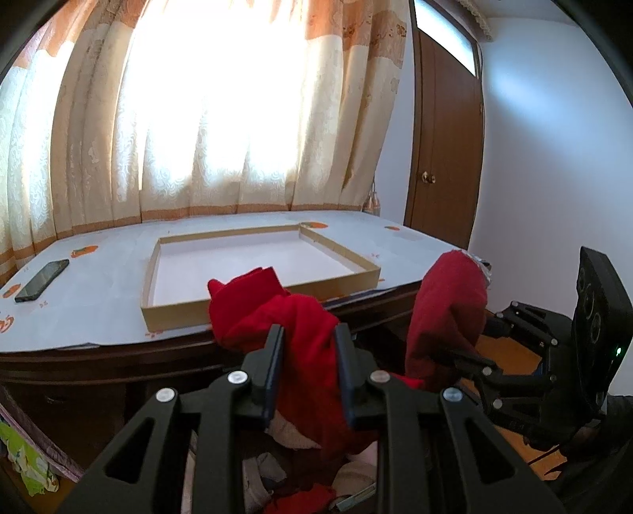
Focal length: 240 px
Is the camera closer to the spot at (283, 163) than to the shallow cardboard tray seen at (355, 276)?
No
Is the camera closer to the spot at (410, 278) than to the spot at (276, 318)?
No
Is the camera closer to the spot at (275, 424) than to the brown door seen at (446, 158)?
Yes
